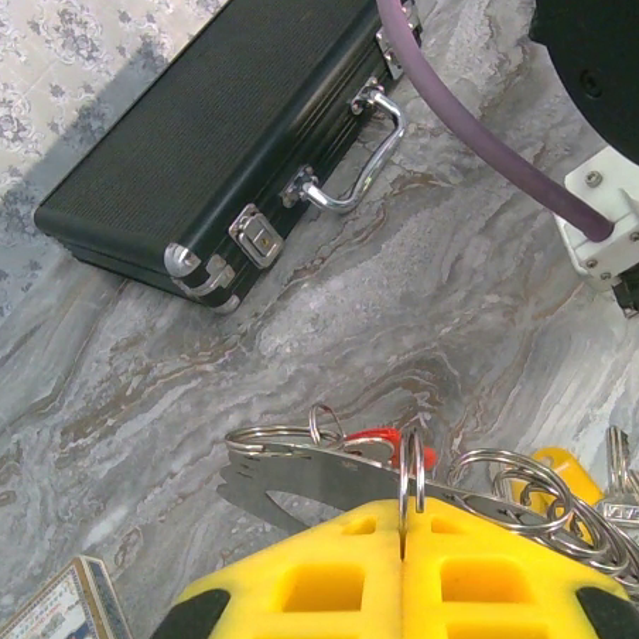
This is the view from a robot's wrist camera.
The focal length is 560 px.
For the fingertips to be even with the small card at (x=53, y=621), the arm must advance 0.117m.
The distance from the fingertips to the black case at (x=215, y=154) is 0.345m.
Lining my fingers up with the small card at (x=53, y=621) takes a sideways move of 0.176m to the left.
The up/down move of the end effector in its own frame that lines it up with the small card at (x=53, y=621) is 0.186m down.
